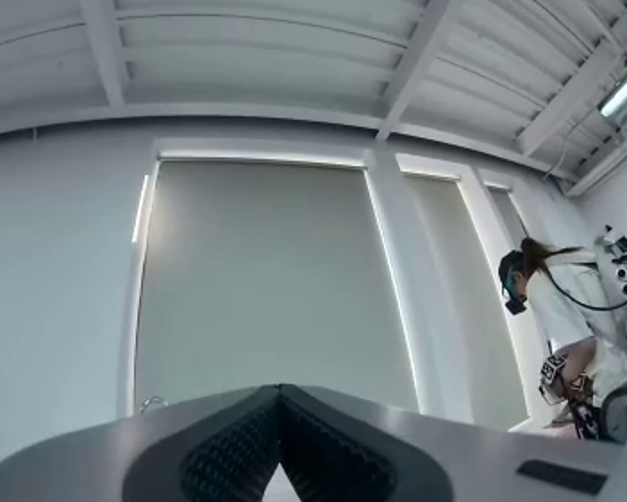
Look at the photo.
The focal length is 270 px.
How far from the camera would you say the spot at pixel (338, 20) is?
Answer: Approximately 1318 millimetres.
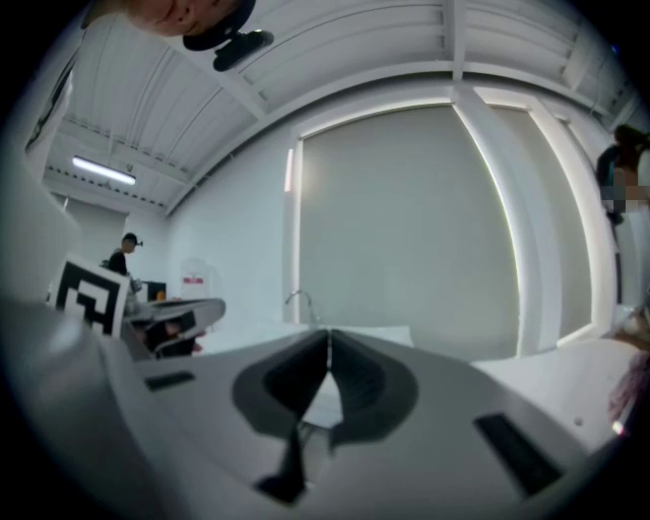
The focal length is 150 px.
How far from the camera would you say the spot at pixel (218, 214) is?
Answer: Approximately 1516 millimetres.
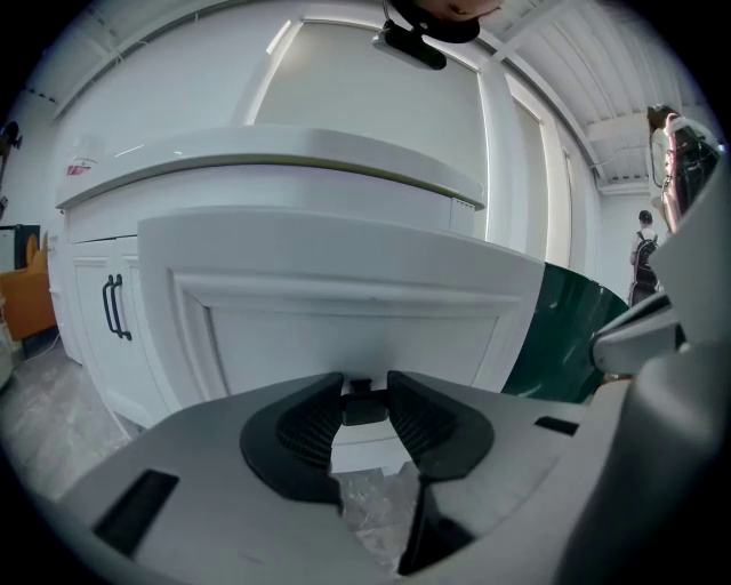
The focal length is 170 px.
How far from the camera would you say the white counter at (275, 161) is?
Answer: Approximately 173 millimetres.
